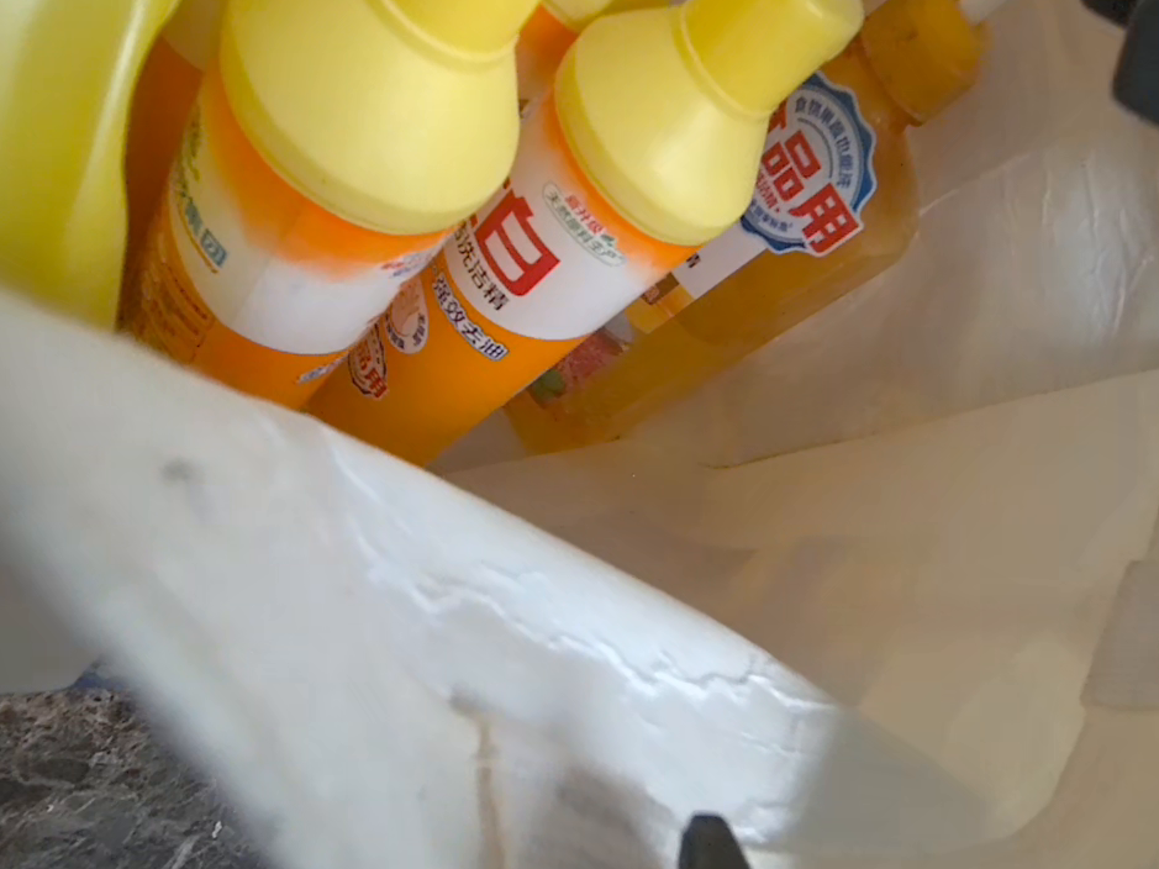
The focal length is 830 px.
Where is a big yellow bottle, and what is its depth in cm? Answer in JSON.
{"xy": [351, 136], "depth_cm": 12.9}
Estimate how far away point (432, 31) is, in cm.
12.4
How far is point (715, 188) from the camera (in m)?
0.180
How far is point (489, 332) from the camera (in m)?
0.200
